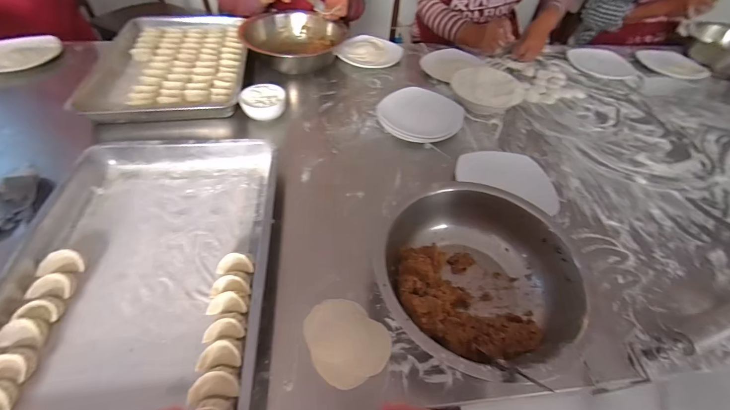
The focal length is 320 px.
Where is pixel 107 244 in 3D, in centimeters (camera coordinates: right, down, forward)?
(-40.4, 6.3, 49.9)

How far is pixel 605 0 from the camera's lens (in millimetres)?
1247

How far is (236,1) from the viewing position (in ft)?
3.162

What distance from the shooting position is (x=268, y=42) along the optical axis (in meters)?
0.920

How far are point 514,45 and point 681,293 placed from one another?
0.806 m

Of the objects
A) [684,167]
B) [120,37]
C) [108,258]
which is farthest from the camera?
[120,37]

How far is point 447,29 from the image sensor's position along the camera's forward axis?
1035 mm

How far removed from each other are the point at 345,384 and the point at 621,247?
1.719 feet

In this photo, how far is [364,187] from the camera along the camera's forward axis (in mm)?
609

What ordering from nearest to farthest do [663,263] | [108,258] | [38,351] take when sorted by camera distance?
[38,351] → [108,258] → [663,263]

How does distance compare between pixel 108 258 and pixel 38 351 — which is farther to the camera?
pixel 108 258

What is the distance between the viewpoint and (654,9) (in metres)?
1.260

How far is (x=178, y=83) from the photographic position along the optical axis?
0.782 m

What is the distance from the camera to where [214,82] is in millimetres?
799

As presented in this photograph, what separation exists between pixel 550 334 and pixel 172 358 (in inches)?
19.32

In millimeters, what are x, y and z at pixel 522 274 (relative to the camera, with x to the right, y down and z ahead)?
(250, 111, 507)

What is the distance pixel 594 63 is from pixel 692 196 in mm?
583

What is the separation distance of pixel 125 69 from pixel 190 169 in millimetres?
466

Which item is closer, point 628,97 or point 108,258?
point 108,258

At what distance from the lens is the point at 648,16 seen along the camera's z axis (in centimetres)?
127.7

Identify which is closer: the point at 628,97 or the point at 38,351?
the point at 38,351

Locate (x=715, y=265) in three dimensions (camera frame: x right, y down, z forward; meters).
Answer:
(0.608, 0.106, 0.552)

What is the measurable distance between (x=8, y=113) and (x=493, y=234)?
4.177ft
